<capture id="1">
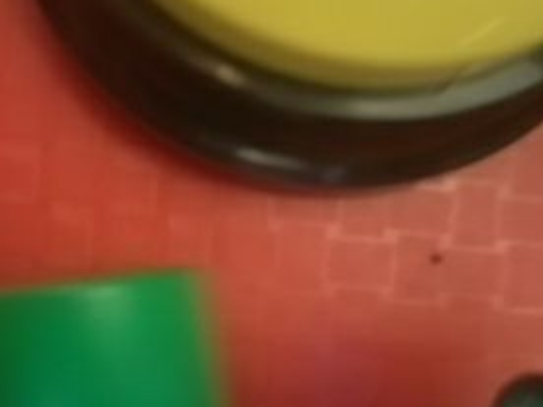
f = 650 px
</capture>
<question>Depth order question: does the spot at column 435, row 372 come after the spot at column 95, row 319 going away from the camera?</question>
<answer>Yes.</answer>
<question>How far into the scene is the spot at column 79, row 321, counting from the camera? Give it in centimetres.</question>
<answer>6</answer>
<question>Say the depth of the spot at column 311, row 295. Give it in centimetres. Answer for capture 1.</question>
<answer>8</answer>
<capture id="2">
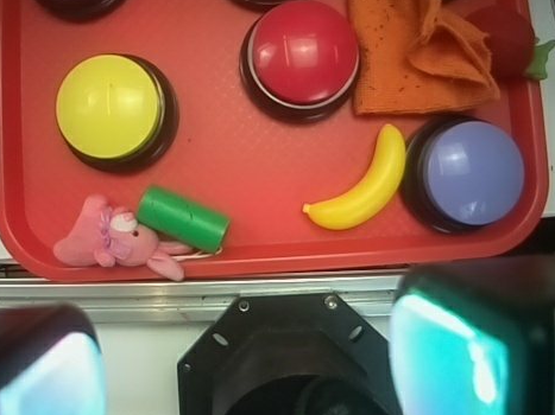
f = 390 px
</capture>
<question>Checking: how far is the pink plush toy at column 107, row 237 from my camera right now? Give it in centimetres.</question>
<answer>25</answer>
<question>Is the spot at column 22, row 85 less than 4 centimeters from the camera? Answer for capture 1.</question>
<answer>No.</answer>
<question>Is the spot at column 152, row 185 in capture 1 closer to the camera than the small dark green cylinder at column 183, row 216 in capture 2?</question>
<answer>Yes.</answer>
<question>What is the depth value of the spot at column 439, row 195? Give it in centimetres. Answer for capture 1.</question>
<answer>9</answer>
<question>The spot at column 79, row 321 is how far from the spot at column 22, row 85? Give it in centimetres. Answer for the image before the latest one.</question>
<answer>4</answer>
